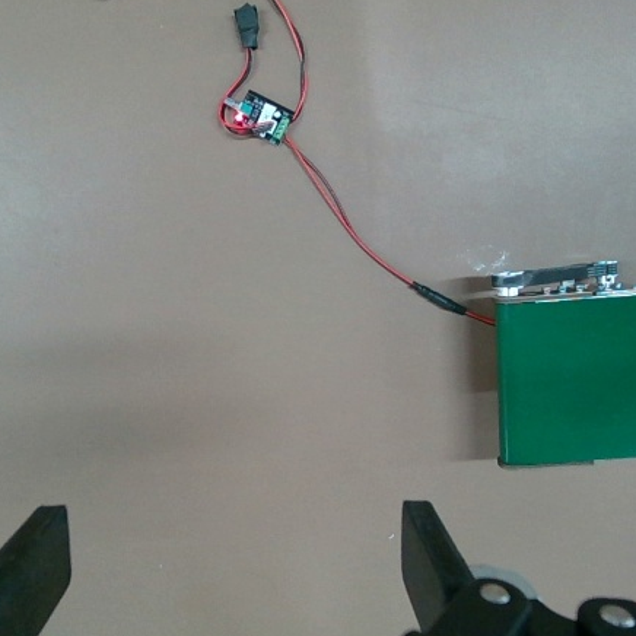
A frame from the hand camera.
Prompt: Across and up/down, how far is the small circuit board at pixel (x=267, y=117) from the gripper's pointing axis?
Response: right by 0.3 cm, then up by 20.4 cm

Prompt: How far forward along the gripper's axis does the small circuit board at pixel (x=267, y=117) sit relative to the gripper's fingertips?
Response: approximately 39.0 cm

